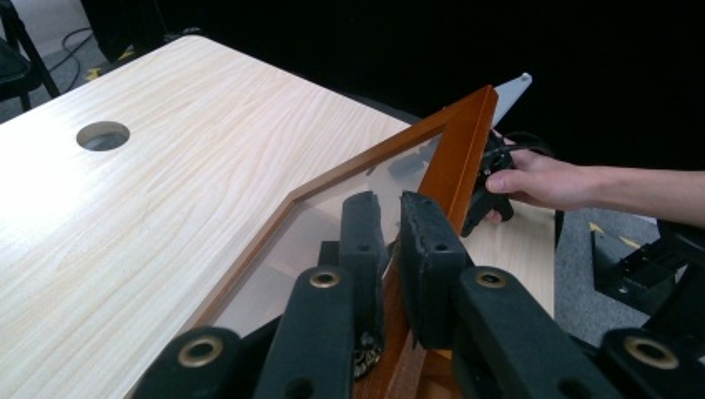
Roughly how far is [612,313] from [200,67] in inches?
60.28

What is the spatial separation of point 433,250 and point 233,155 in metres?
0.38

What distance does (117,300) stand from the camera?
0.940 feet

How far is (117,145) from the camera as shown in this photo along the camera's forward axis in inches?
15.69

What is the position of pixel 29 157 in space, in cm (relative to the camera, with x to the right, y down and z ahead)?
(-32.0, -4.2, 35.4)

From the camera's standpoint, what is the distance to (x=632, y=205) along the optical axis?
0.36m

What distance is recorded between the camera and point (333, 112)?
51.4 cm

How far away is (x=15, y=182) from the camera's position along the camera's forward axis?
13.13 inches

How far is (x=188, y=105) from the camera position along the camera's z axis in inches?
17.86

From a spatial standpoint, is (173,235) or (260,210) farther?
(260,210)

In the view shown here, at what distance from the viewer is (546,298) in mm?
388

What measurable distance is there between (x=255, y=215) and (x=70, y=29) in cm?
195.9

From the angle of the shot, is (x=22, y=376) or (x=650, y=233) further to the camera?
(x=650, y=233)

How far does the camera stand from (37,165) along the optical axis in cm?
35.0

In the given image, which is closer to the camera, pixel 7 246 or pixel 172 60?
pixel 7 246

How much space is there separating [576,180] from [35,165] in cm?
53.3

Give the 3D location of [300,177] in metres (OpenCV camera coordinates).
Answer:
(-0.061, -0.026, 0.419)
